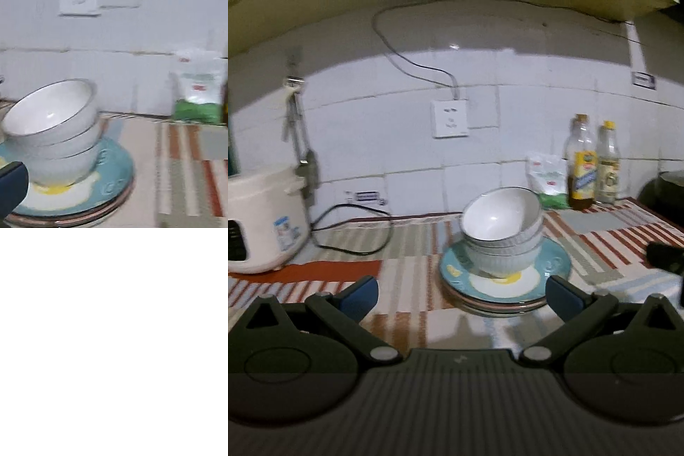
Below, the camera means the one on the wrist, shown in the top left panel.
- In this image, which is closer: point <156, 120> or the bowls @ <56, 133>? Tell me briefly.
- Of point <156, 120> and the bowls @ <56, 133>, the lower depth value goes to the bowls @ <56, 133>.
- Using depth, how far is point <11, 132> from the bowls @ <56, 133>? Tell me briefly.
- The Euclidean distance from point <11, 132> to the bowls @ <56, 133> measures 7.1 cm.
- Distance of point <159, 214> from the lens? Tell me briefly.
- In camera coordinates, point <159, 214> has a depth of 38.4 cm.
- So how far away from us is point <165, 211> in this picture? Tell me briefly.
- Point <165, 211> sits 38.9 cm from the camera.
